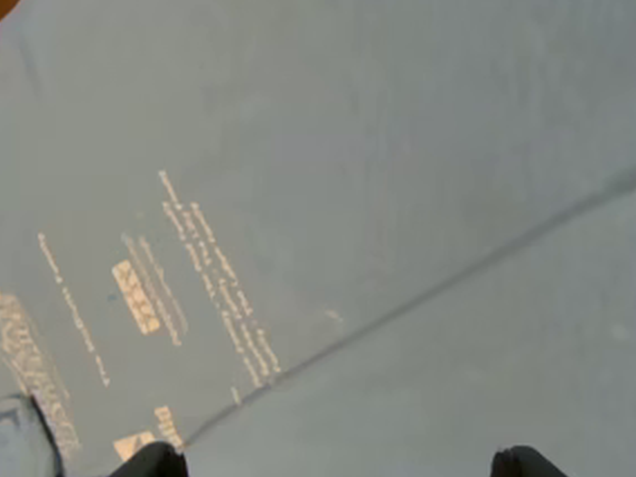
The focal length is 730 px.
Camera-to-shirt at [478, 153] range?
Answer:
250 mm
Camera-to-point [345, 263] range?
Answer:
297 mm
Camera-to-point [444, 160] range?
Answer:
259 mm
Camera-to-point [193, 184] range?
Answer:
344 mm
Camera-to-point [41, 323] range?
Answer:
457 mm
